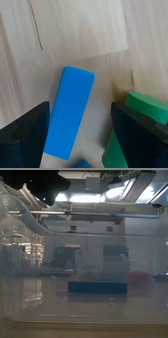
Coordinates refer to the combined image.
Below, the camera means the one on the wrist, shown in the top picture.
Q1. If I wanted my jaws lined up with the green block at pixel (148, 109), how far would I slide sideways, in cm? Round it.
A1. Right: 4 centimetres

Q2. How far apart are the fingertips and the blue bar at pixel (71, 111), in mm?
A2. 13 millimetres

